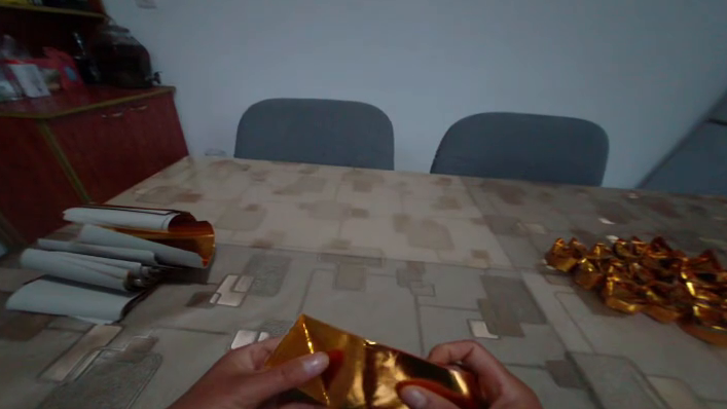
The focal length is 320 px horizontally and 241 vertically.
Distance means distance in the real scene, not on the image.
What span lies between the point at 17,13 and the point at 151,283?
1.526m

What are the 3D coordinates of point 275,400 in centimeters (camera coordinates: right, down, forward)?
(-6.3, 18.4, 21.1)

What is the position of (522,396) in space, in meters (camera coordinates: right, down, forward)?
(0.097, 0.157, 0.194)

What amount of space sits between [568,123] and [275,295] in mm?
819

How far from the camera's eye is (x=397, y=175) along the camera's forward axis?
0.767 m

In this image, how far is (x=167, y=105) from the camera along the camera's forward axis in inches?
63.70

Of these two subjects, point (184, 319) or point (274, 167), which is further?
point (274, 167)

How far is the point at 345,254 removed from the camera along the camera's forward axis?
44.5 centimetres

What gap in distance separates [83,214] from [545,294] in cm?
57.5

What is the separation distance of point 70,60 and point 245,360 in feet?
6.203

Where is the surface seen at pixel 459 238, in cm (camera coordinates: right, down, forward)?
(14.8, 7.2, 52.1)

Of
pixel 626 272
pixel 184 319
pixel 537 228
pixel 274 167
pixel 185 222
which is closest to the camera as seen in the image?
pixel 184 319

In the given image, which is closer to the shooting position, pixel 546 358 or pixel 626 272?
pixel 546 358

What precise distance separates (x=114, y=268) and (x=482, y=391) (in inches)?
13.55

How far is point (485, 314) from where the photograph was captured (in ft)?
1.194

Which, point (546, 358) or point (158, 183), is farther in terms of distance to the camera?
point (158, 183)

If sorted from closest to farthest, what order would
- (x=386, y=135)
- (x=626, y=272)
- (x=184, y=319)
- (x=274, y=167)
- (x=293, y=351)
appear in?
(x=293, y=351)
(x=184, y=319)
(x=626, y=272)
(x=274, y=167)
(x=386, y=135)

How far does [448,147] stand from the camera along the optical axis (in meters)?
0.819

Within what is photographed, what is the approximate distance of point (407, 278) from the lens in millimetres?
408

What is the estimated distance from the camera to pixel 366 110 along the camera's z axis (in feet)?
2.710

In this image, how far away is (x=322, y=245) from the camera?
460mm

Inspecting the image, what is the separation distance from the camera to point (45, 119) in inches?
38.41

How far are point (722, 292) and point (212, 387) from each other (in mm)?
580
